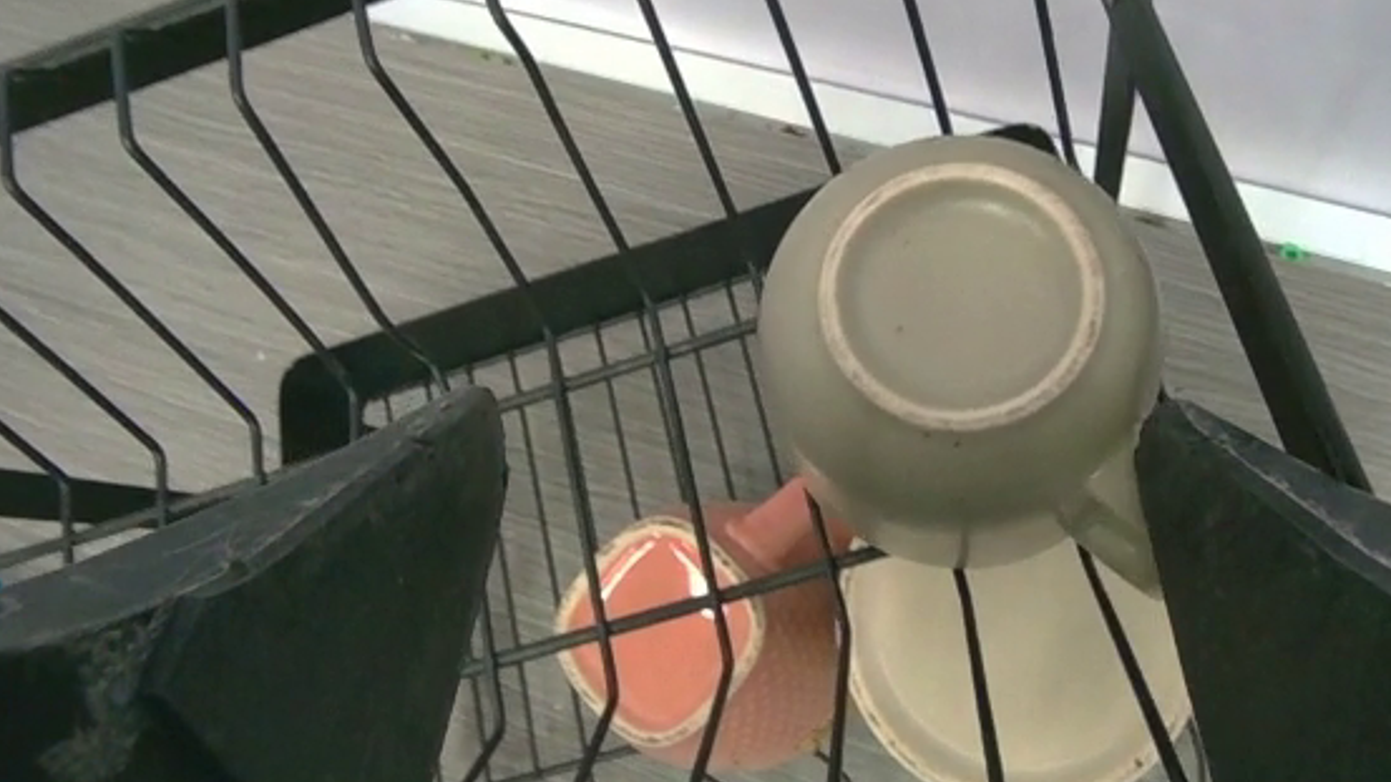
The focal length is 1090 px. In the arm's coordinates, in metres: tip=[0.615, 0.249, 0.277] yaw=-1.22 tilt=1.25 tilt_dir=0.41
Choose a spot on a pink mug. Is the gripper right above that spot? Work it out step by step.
Pink mug: at (783, 627)
Spot straight below the gripper: (830, 437)
Gap right in the image: about -0.034 m
Gap up in the image: about -0.017 m
Image right, in the arm's axes = (cos(yaw), sin(yaw)) = (cos(-1.22), sin(-1.22)) = (0.344, -0.939)
Image up, in the arm's axes = (-sin(yaw), cos(yaw)) = (0.939, 0.344)
Move = gap right * image right + gap up * image up = -0.034 * (0.344, -0.939) + (-0.017) * (0.939, 0.344) = (-0.028, 0.026) m
New position = tip + move = (0.615, 0.249) + (-0.028, 0.026) = (0.587, 0.275) m
Distance to move = sqrt((-0.028)^2 + 0.026^2) = 0.038 m
Lined up (within 0.02 m)? 0.038 >= 0.02, so no
